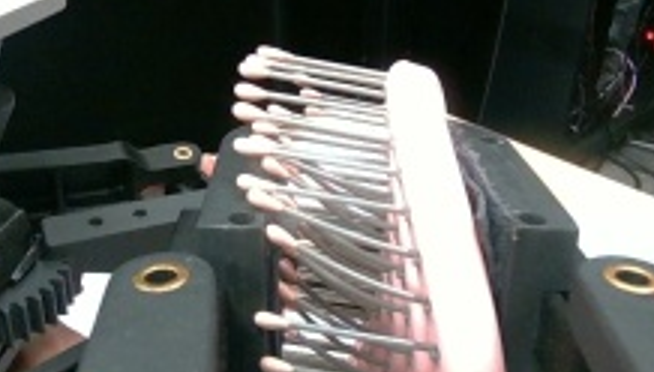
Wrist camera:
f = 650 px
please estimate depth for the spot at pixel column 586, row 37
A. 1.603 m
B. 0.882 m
A
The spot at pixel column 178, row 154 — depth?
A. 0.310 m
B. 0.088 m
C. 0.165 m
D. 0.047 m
C
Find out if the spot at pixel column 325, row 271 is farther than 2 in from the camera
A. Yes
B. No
A
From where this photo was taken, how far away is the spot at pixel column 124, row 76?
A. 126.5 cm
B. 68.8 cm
A
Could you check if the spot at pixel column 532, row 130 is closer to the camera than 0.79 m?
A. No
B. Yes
A
